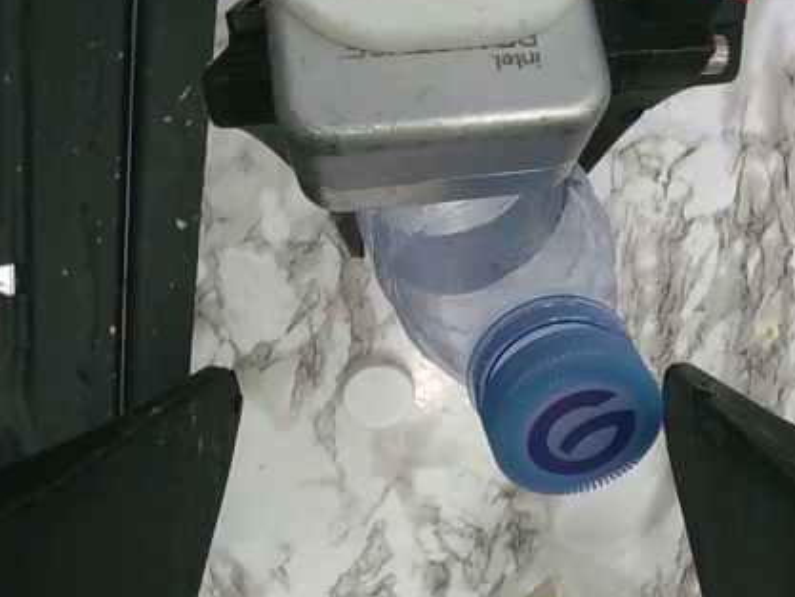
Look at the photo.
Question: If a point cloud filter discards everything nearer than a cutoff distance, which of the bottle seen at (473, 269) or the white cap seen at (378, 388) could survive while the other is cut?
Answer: the white cap

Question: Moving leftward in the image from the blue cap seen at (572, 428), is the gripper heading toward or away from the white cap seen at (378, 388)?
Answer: toward

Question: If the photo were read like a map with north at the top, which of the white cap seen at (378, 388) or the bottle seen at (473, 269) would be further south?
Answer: the white cap

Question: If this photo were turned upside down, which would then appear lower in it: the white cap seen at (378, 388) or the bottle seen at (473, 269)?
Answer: the bottle

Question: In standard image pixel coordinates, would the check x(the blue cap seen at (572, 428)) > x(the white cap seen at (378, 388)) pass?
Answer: yes

